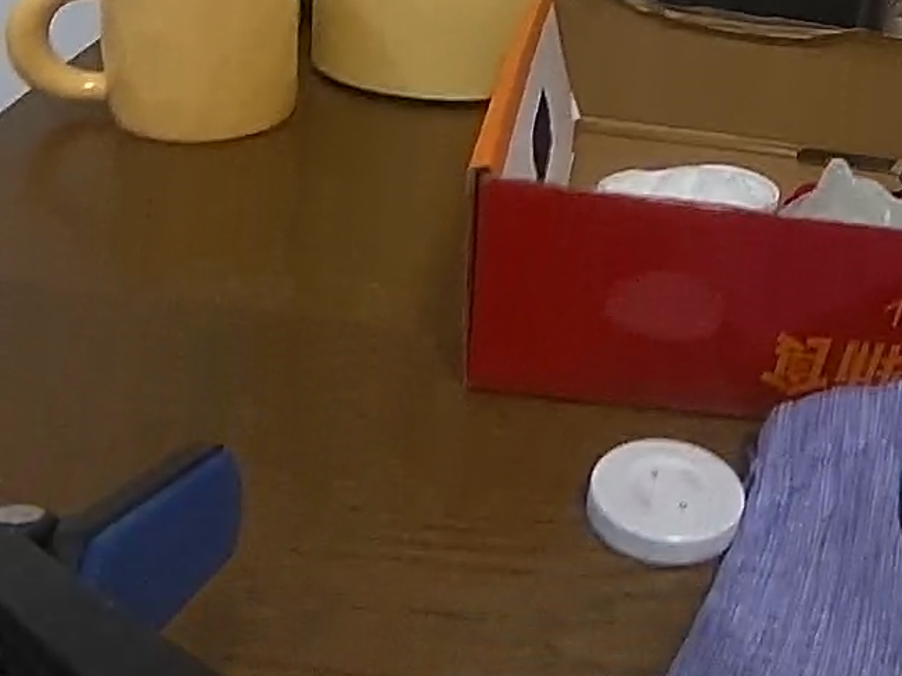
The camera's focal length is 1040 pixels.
[request] Would it be a mistake to describe the yellow mug as being to the left of the white round disc in this photo? Format: JSON
[reply] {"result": "no"}
[request] To push the purple cloth pouch closer to the white round disc, which way in the camera image should the gripper shove it, right or left? Format: JSON
[reply] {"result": "left"}
[request] If columns are counted from the image's right edge, is the yellow mug's column number minus the purple cloth pouch's negative or positive? Format: JSON
[reply] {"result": "positive"}
[request] To touch the white round disc, would the camera have to travel farther than the yellow mug is from it? Format: JSON
[reply] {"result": "no"}
